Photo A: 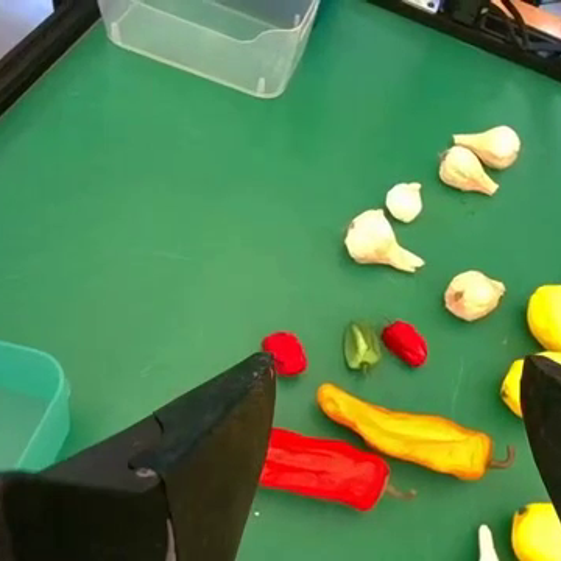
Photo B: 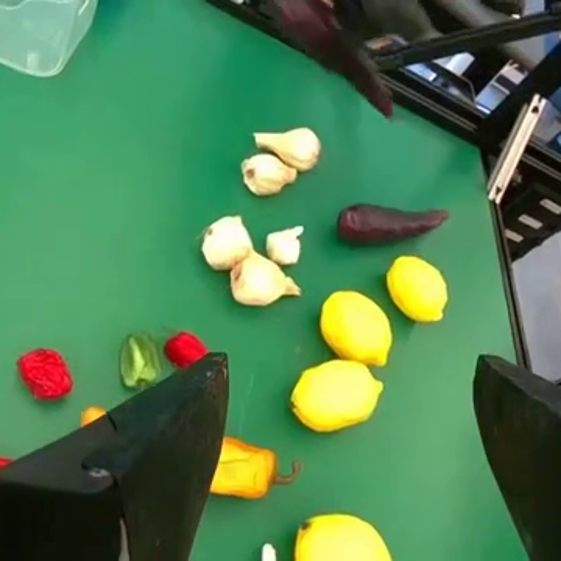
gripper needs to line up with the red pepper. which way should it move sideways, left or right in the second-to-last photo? right
